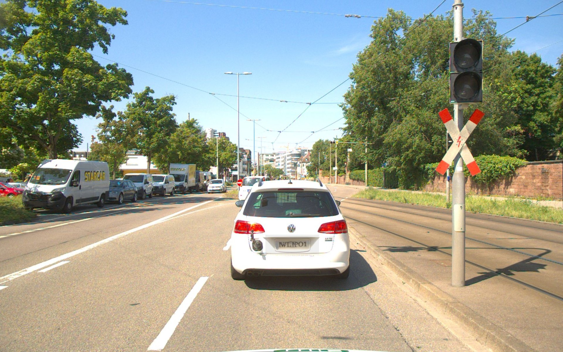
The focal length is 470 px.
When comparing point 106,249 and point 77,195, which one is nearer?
point 106,249

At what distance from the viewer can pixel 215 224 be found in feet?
51.9

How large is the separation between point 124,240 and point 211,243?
2291 mm

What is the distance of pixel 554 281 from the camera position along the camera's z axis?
21.2 feet

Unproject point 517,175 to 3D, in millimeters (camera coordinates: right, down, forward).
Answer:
(14000, 122, 28604)

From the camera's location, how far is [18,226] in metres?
17.2

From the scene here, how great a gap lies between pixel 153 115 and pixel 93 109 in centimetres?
1615

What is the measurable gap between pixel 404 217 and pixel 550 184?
12608 mm

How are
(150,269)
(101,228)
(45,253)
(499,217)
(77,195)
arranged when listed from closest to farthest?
(150,269), (45,253), (101,228), (499,217), (77,195)

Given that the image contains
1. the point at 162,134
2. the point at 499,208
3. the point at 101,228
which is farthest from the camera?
the point at 162,134

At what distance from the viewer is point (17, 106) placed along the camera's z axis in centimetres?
2770

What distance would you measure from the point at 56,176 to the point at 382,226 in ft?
57.7

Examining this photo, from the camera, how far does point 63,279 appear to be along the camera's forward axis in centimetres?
730

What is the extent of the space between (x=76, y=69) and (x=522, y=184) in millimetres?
26342

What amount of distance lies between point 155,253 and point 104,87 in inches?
700

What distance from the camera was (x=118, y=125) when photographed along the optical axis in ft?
125

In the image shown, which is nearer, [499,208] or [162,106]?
[499,208]

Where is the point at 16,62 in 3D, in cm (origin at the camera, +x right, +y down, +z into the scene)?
(-1445, -564, 2538)

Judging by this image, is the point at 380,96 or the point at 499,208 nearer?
the point at 499,208

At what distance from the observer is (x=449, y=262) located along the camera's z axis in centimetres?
791

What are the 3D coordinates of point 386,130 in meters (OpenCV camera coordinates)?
(10.32, -4.22, 48.61)

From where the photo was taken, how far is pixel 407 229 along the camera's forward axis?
517 inches

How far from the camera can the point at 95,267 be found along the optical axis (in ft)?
26.8
